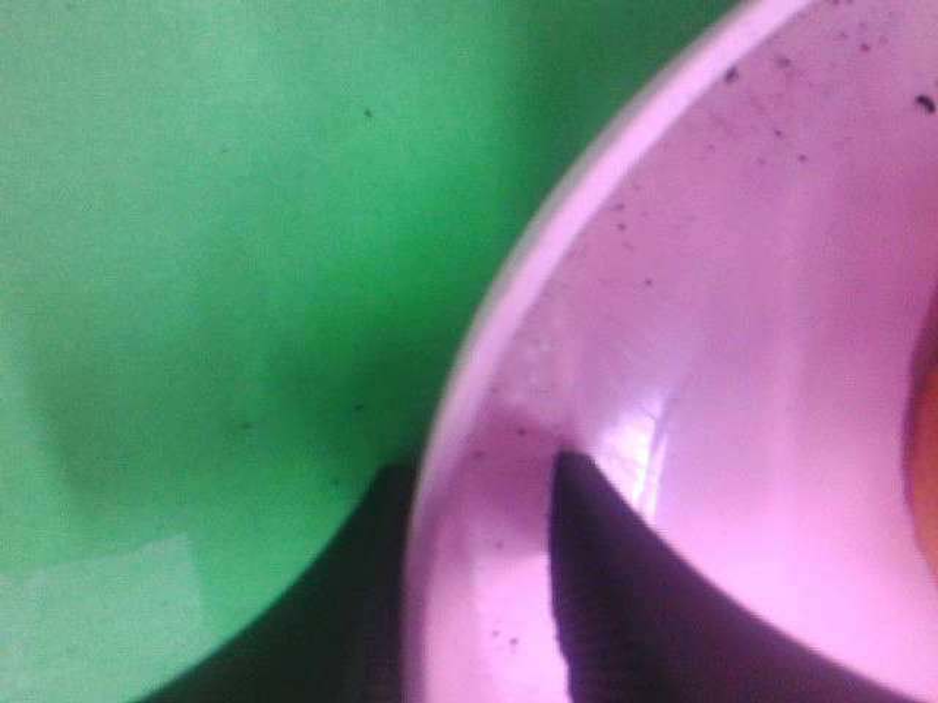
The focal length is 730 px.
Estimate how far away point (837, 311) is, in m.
0.120
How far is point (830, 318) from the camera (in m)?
0.120
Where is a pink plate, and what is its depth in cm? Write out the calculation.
Location: (733, 293)
Opposite edges: (462, 351), (916, 351)
Size in the image = 916 − 462 = 454 px
Real size ≈ 7.6 cm
Distance = focal length × real size / size in the image = 730 × 7.6 / 454 = 12.2 cm
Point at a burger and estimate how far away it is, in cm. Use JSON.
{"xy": [927, 441], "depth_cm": 12.7}
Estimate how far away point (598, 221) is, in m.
0.106
